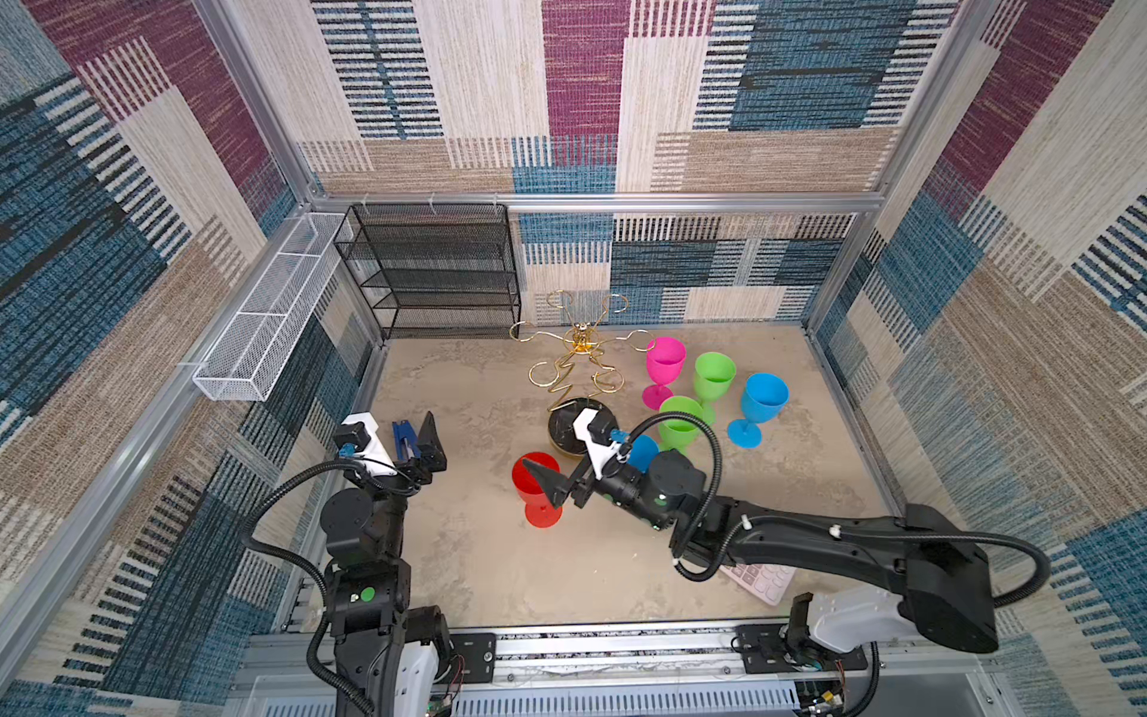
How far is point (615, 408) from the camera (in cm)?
105.1
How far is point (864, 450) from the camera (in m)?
1.041
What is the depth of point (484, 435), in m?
1.027
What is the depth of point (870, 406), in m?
1.037
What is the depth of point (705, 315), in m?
1.248
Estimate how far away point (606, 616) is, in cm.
78.9
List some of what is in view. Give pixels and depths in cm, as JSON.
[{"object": "magenta plastic wine glass", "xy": [665, 361], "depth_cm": 94.9}]
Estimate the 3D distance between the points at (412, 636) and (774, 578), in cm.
60.9
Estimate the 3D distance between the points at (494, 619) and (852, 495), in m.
0.742
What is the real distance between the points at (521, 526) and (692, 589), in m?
0.339
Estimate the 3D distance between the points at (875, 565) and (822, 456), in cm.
58.9
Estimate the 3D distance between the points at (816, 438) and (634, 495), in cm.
61.4
